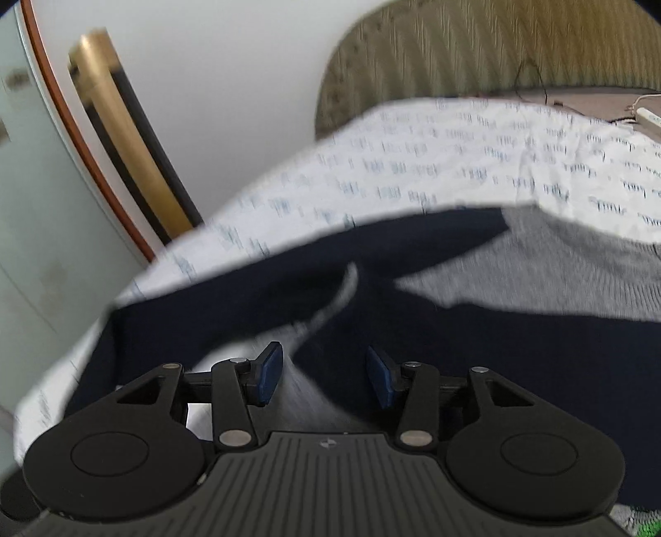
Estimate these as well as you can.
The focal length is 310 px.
If I'm looking through this camera, how far away is pixel (x=445, y=88) (m)?
Maybe 0.698m.
For this image, is pixel (x=394, y=73) less than 0.9m away from the camera? Reply YES or NO.
YES
What distance separates pixel (x=391, y=72) from the camera (m)?
Depth: 0.683m.
0.6m — is pixel (x=510, y=198) closer than that to the camera? Reply YES or NO.
YES
Measure the straight-line distance from pixel (x=216, y=143) to pixel (x=391, y=72). Measure in m.
The distance is about 0.548m.
Q: distance between pixel (x=394, y=73) and pixel (x=445, y=43) (m)?
It comes to 0.186m.
How far apart, point to point, are pixel (x=480, y=59) and pixel (x=445, y=88) (m)?
approx 0.157m
